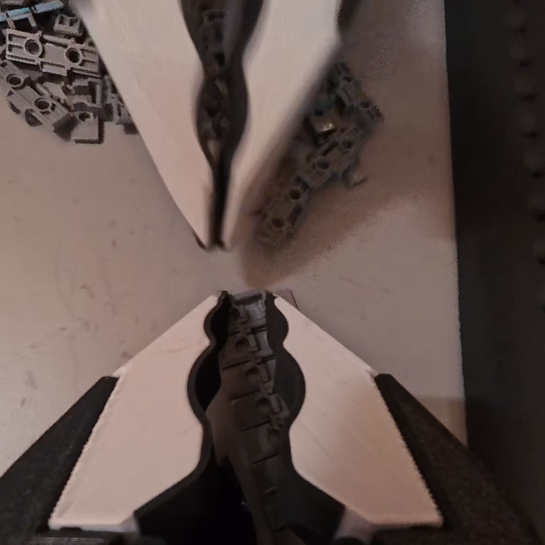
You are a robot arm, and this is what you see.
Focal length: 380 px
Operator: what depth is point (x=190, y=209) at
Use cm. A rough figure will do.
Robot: 12 centimeters
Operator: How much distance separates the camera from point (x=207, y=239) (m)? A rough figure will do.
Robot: 0.12 meters
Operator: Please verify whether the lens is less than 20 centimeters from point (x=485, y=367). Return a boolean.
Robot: True
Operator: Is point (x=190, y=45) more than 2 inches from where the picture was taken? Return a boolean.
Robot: True
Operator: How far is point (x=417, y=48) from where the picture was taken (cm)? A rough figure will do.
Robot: 24 centimeters
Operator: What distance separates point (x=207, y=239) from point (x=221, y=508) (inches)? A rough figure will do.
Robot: 4 inches
